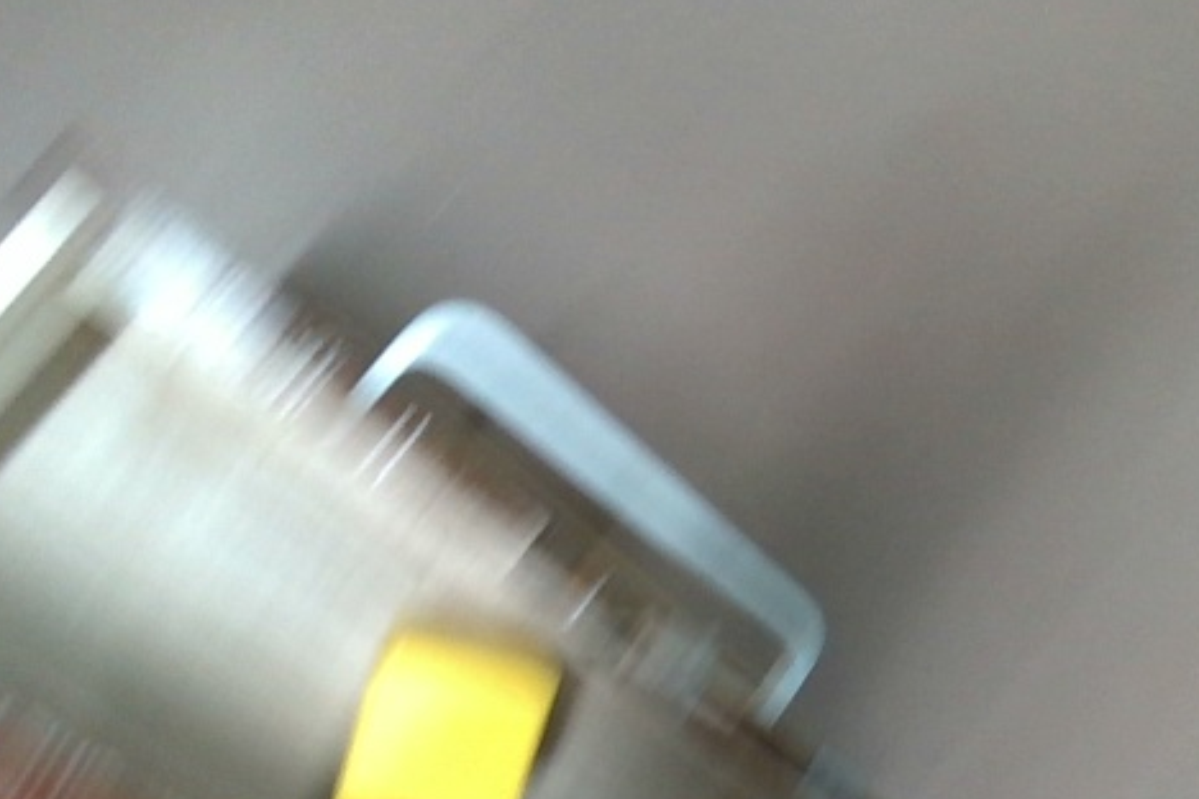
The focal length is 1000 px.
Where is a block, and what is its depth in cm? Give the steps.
Position in the image: (444, 749)
Edges: (355, 724), (529, 777)
Size in the image = √((529 - 355)² + (777 - 724)²) = 182 px
Real size ≈ 5.6 cm
Depth = focal length · real size / size in the image = 1000 · 5.6 / 182 = 30.8 cm
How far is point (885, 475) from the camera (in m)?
0.49
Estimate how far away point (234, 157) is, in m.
0.39
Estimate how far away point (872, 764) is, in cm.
51.2
